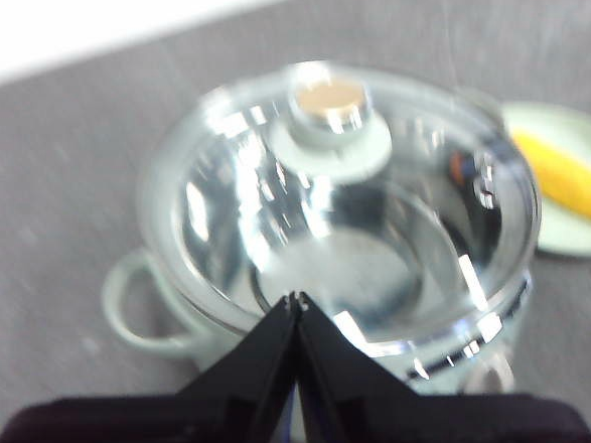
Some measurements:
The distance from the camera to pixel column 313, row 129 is 24.2 centimeters.
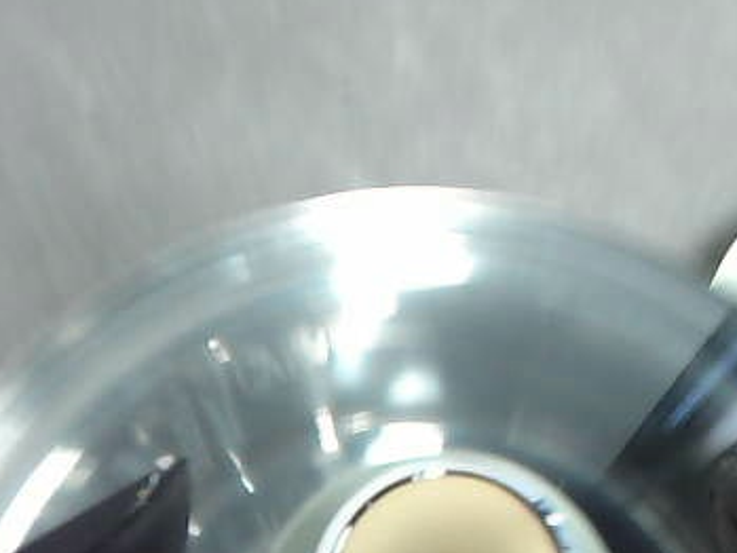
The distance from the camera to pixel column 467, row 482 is 16.6 centimeters.
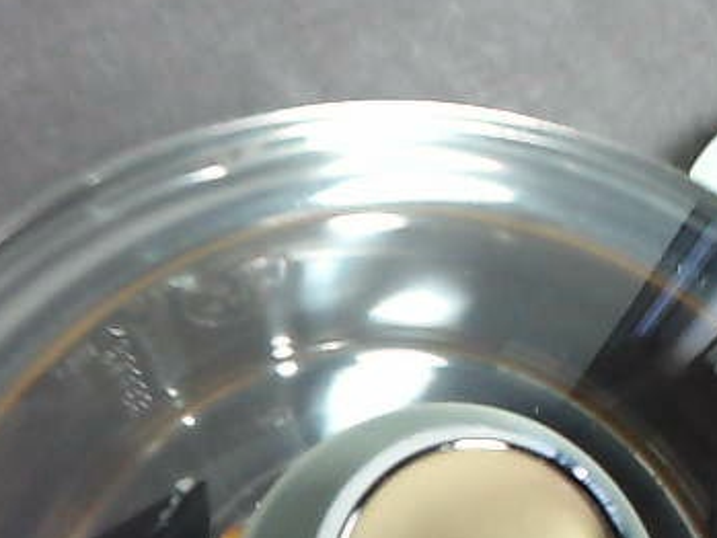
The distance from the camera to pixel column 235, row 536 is 18.3 centimeters.
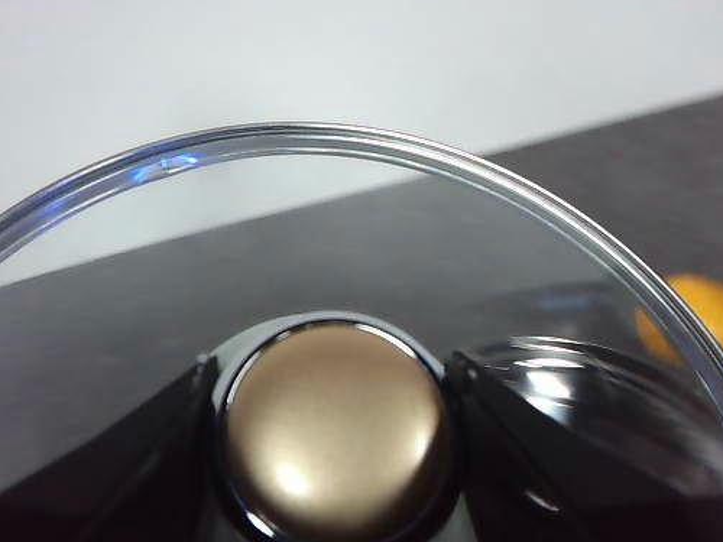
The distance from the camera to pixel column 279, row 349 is 11.5 centimeters.
